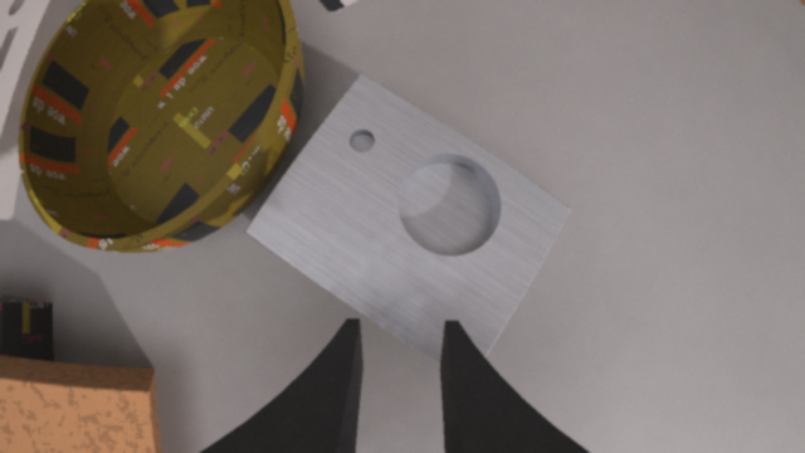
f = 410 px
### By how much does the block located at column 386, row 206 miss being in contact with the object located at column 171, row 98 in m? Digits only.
0.006

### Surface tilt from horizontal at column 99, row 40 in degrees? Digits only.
81

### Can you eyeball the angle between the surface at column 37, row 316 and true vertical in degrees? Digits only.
0

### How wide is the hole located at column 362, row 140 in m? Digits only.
0.008

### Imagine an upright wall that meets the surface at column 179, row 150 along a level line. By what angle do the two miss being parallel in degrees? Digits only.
90

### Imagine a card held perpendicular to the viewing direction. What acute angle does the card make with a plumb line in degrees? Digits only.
81

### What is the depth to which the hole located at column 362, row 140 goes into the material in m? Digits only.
0.005

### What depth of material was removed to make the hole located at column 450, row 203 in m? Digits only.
0.011

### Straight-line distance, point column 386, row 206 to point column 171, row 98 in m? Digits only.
0.128

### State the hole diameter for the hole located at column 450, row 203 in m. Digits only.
0.035

